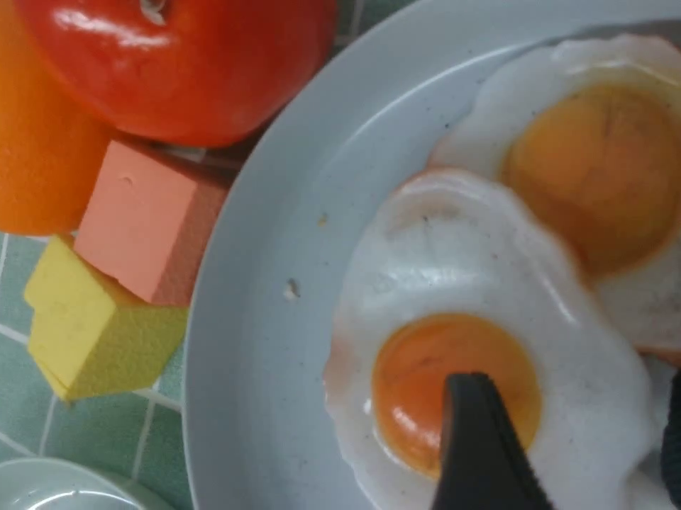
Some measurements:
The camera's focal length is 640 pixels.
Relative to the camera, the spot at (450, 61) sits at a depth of 6.3 in.
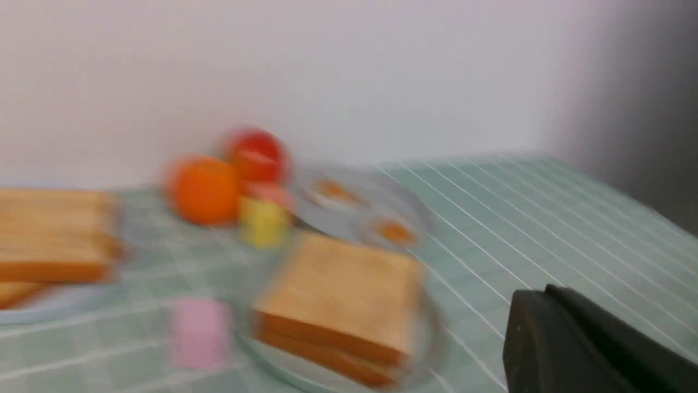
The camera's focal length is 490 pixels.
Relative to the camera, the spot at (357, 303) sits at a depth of 15.6 in.
